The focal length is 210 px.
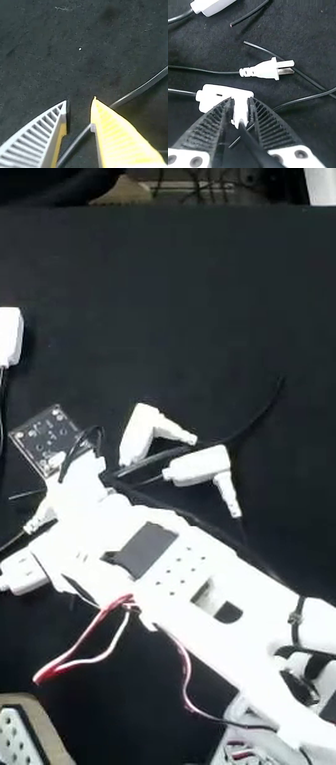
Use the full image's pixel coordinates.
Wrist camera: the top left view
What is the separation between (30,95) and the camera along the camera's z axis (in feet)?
0.594

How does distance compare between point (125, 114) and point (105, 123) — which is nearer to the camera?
point (105, 123)

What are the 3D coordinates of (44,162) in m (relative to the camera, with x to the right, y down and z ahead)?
(-0.016, 0.032, 0.086)

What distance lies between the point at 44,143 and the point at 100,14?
0.440ft

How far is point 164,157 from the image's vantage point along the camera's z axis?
0.154 meters

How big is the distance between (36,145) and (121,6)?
146 millimetres

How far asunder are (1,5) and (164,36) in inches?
6.31

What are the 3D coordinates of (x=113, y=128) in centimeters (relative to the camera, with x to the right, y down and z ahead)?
(1.5, 2.3, 10.9)

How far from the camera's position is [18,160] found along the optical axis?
83 mm

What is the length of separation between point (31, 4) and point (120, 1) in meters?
0.086

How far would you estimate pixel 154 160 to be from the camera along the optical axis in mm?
86

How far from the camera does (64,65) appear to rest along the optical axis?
0.183 m

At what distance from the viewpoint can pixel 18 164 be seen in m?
0.081

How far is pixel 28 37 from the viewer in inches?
7.67

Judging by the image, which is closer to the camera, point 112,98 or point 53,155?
point 53,155

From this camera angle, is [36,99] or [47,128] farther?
[36,99]

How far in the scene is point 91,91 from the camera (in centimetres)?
17.3

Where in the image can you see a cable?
[143, 87]
